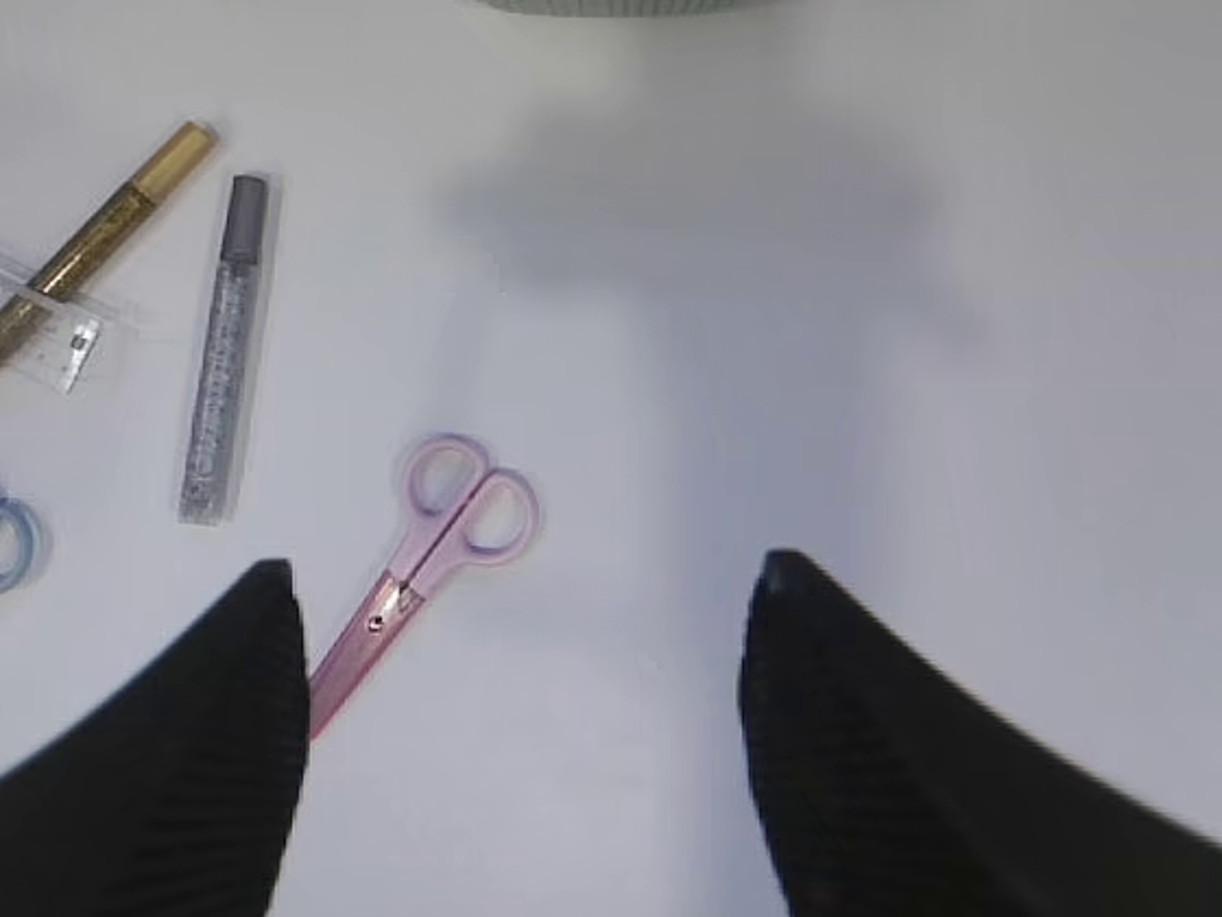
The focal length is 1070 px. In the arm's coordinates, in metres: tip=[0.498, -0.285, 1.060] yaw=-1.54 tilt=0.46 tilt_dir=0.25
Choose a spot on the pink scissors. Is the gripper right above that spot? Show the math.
Pink scissors: at (428, 577)
Going straight down, the gripper lands at: (582, 445)
Gap right in the image ≈ -0.054 m
Gap up in the image ≈ -0.047 m
Image right, in the arm's axes = (cos(yaw), sin(yaw)) = (cos(-1.54), sin(-1.54)) = (0.031, -1.000)
Image up, in the arm's axes = (-sin(yaw), cos(yaw)) = (1.000, 0.031)
Move = gap right · image right + gap up · image up = -0.054 · (0.031, -1.000) + (-0.047) · (1.000, 0.031) = (-0.049, 0.053) m
Goal = tip + move = (0.498, -0.285) + (-0.049, 0.053) = (0.449, -0.232) m
Distance to move = √((-0.049)² + 0.053²) = 0.072 m
Lined up (within 0.02 m)? 0.072 ≥ 0.02, so no
